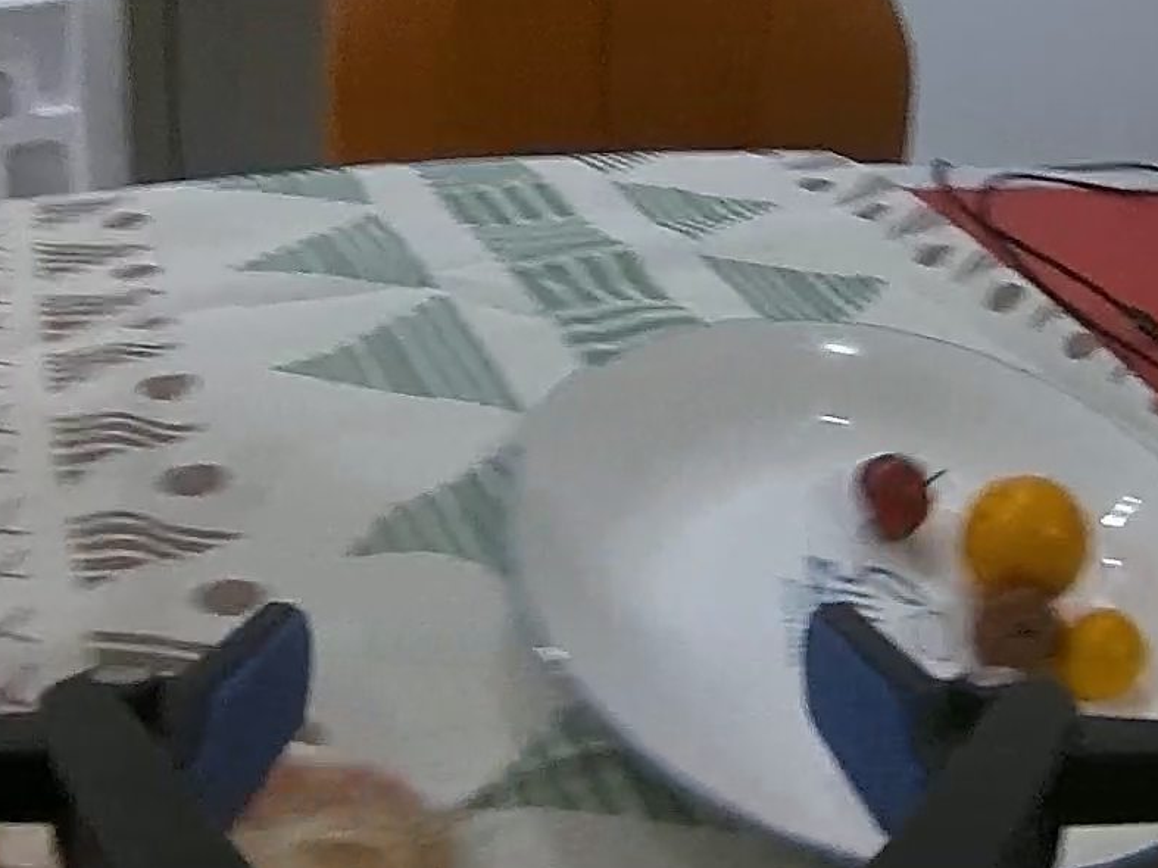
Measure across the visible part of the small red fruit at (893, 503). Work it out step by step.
Physical span ≈ 2.6 cm
Endpoints: (893, 453), (893, 543)
Span in pixels = 543 − 453 = 90 px
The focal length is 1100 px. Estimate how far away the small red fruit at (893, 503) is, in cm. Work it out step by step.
Distance from the camera = focal length × physical span / span in pixels = 1100 × 2.6 / 90 = 31.8 cm
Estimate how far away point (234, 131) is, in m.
1.655
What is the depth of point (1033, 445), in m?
0.321
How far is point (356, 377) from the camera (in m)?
0.352
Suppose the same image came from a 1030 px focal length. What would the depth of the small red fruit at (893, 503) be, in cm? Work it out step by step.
Distance from the camera = focal length × physical span / span in pixels = 1030 × 2.6 / 90 = 29.8 cm
